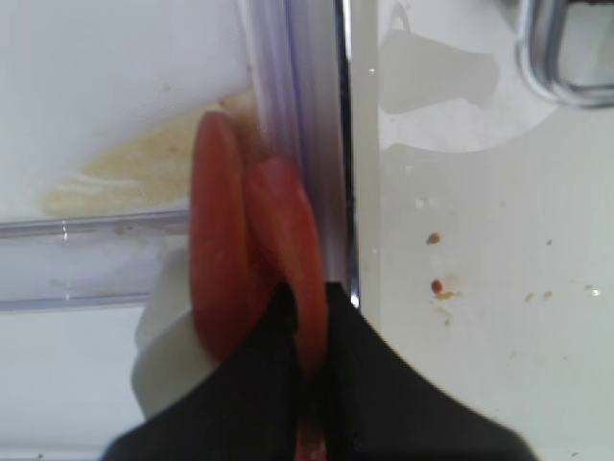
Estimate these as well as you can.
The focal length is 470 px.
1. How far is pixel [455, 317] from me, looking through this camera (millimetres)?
165 millimetres
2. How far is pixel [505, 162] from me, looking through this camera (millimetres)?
133 millimetres
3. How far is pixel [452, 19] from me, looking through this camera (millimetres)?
113 millimetres
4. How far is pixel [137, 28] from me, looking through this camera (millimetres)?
116 millimetres
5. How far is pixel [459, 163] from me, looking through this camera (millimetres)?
133 millimetres
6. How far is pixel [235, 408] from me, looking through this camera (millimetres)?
65 millimetres
